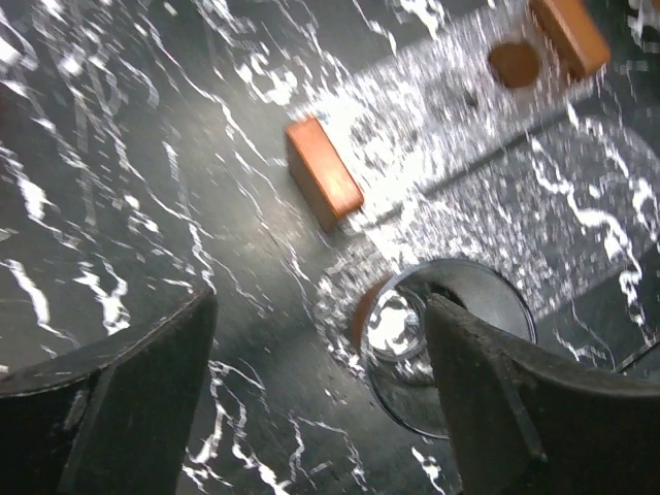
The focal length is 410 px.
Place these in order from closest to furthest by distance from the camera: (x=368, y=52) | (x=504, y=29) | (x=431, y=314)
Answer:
(x=431, y=314) → (x=504, y=29) → (x=368, y=52)

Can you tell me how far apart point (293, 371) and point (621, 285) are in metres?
0.257

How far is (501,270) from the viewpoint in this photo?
0.300 m

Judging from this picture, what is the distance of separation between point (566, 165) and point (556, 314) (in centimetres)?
11.4

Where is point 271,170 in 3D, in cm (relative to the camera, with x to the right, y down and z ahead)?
(-3.7, -5.8, 29.4)

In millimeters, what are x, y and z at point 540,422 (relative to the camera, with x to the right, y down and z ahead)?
(38, 30, 70)

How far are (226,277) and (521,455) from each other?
0.777ft

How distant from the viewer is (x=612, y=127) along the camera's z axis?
0.314m

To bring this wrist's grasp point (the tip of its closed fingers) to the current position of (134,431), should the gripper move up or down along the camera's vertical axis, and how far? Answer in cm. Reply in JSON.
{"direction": "down", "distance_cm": 2.1}

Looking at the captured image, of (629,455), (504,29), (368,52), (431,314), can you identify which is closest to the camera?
(629,455)

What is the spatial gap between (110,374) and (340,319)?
22.0 centimetres

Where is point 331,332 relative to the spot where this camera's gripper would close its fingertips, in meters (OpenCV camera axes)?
(0.008, 0.040, 0.140)

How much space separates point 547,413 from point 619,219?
31.3 cm

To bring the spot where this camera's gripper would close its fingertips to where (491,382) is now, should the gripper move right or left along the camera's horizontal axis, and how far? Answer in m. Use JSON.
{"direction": "right", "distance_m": 0.040}

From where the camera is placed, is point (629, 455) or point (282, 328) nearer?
point (629, 455)

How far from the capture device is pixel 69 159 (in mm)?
285

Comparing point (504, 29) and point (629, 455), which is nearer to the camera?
point (629, 455)

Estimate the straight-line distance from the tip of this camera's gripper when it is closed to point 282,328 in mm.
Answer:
145

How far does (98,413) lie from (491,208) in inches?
11.43

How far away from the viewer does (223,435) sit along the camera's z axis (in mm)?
280

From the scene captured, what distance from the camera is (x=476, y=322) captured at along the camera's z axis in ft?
0.360

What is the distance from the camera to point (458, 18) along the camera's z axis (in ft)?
1.023

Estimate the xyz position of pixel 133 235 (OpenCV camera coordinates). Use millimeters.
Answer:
(-134, -10, 285)

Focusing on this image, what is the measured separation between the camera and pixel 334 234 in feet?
0.964

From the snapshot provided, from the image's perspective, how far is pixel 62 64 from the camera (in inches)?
11.39

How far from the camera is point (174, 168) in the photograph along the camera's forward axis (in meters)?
0.290
